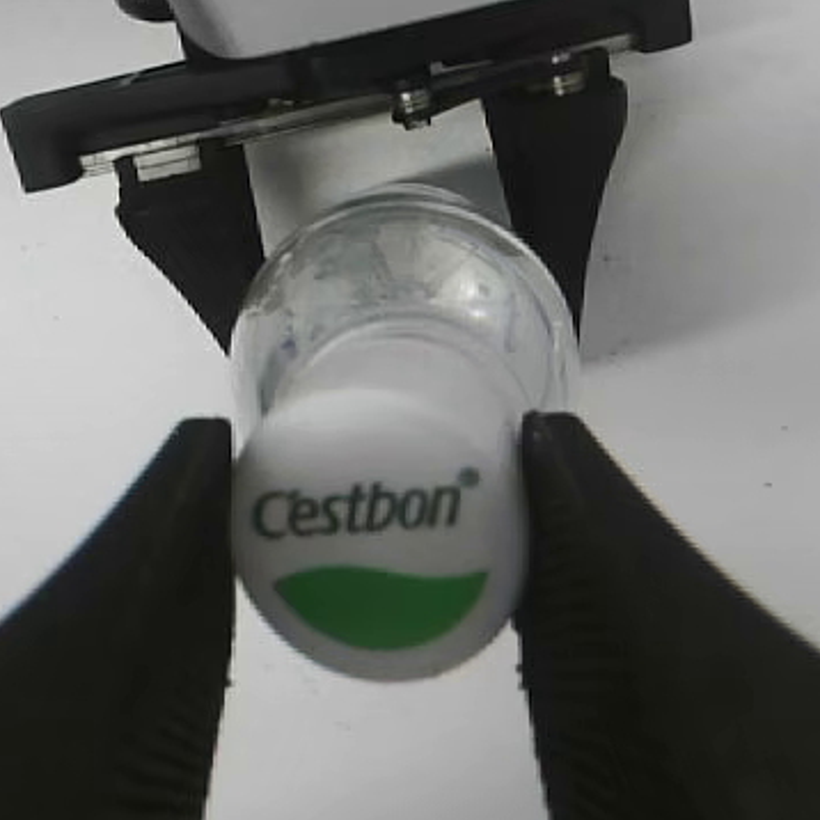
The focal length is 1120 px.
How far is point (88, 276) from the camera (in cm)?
29.6
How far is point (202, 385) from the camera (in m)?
0.297
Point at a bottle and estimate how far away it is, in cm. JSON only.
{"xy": [399, 333], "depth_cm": 12.1}
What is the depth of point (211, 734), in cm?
10.4
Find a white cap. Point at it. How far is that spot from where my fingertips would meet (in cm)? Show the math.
Where the fingertips would meet: pixel (381, 509), depth ≈ 12.1 cm
White cap: pixel (379, 532), depth ≈ 10.6 cm
Ahead = object depth - fingertip depth = 10.6 - 12.1 = -1.5 cm
Right of the fingertips ≈ 0.0 cm
Down from the fingertips ≈ -0.1 cm
Straight-line distance = √(ahead² + right² + down²) = √((-1.5)² + 0.0² + (-0.1)²) = 1.5 cm
